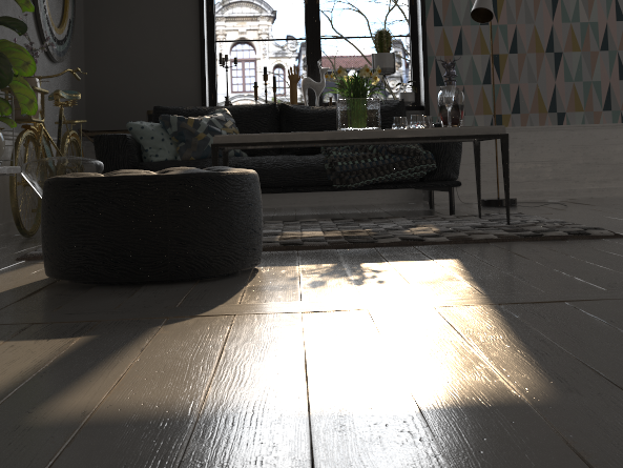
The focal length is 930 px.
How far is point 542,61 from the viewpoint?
7443mm

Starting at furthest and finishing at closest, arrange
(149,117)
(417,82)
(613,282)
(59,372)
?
(417,82), (149,117), (613,282), (59,372)

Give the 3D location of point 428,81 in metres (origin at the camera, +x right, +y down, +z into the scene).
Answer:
(0.94, -1.23, 7.41)

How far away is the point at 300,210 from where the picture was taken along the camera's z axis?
710 cm

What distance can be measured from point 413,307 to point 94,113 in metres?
5.63

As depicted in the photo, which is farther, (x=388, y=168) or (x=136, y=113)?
(x=136, y=113)

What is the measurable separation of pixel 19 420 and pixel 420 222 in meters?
3.81

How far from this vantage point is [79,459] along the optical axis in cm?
119

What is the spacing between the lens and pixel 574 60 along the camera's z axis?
745 cm

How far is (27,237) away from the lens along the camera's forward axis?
5.13m

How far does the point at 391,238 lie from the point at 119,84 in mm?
4073

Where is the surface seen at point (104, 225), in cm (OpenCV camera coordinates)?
(-62, -3, 283)

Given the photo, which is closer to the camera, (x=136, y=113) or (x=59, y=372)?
(x=59, y=372)

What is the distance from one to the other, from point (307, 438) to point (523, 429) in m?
0.28

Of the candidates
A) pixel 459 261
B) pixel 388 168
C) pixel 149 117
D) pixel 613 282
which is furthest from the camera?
pixel 149 117

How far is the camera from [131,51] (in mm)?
7366

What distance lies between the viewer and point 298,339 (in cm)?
192

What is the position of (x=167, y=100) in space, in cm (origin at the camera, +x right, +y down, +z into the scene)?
(-116, -107, 740)

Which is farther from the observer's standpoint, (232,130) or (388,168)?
(232,130)

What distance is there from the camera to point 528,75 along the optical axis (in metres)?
7.45

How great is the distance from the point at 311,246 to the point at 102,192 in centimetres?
124

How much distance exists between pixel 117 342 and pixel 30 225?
4.13 m

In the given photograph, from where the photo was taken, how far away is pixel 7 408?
1456 mm
